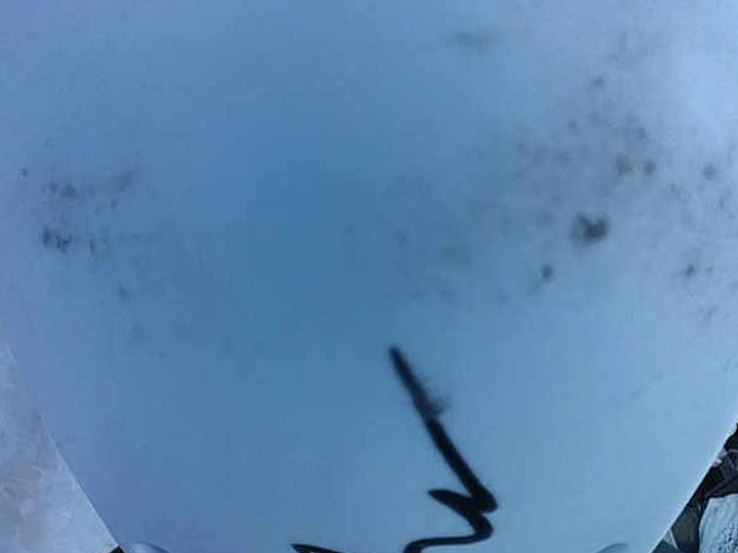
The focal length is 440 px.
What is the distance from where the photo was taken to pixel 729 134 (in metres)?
0.030

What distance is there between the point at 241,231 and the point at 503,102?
24 millimetres

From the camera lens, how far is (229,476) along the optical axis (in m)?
0.046

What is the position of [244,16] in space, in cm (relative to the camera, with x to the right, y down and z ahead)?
(-1.0, -2.1, 3.0)

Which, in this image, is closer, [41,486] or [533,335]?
[533,335]

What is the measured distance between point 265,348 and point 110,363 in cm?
1.9

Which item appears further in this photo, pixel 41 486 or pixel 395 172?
pixel 41 486

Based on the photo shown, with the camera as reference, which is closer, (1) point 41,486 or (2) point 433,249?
(2) point 433,249

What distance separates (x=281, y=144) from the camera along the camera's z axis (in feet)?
0.110

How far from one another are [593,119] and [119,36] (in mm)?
41

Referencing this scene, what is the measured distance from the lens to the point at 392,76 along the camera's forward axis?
31mm

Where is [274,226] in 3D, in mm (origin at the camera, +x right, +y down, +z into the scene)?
(-8, -4, 36)

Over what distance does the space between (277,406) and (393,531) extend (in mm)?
23

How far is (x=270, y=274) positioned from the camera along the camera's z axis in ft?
0.122

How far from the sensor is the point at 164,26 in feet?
0.100

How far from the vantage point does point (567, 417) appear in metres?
0.041

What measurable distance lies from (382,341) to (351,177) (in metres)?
0.014

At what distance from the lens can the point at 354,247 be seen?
0.118ft

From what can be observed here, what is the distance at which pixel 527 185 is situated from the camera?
33 millimetres

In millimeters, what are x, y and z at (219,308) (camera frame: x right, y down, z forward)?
(-14, 3, 39)
